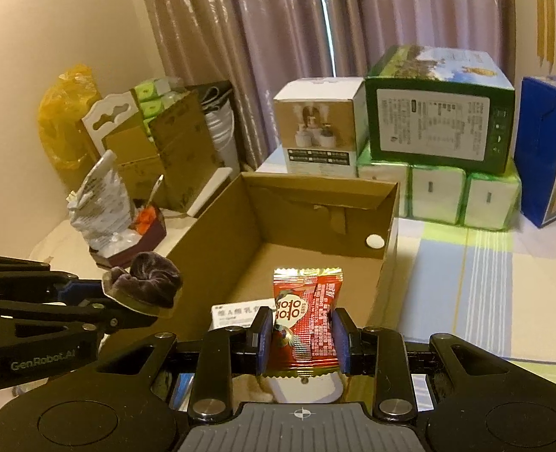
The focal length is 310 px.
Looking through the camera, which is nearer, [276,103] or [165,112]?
[276,103]

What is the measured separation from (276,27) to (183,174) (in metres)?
0.854

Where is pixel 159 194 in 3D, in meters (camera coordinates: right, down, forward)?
(-0.470, -0.128, 1.203)

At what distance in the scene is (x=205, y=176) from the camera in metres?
1.442

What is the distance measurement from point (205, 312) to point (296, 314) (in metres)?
0.275

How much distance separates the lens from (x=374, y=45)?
4.018 ft

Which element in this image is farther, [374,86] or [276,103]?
[276,103]

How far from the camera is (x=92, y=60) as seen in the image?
1384 mm

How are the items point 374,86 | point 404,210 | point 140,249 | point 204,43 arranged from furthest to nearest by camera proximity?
point 204,43
point 140,249
point 404,210
point 374,86

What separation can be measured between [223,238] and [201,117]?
1125 mm

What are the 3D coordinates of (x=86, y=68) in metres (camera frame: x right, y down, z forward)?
(-0.972, -0.796, 1.249)

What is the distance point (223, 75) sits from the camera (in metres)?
1.612

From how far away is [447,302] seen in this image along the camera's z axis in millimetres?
357

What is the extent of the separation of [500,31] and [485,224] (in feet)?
3.711

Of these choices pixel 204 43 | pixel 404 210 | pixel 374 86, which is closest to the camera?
pixel 374 86

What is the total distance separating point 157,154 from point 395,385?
46.86 inches

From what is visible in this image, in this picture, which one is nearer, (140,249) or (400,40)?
(140,249)

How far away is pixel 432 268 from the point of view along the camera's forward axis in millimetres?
404

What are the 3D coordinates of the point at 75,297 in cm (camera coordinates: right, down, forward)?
(-12.8, 4.3, 16.8)

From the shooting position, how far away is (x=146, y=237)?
40.70 inches

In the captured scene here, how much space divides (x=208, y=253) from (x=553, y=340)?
1.499ft

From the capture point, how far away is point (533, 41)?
67.9cm

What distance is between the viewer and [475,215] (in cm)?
42.3
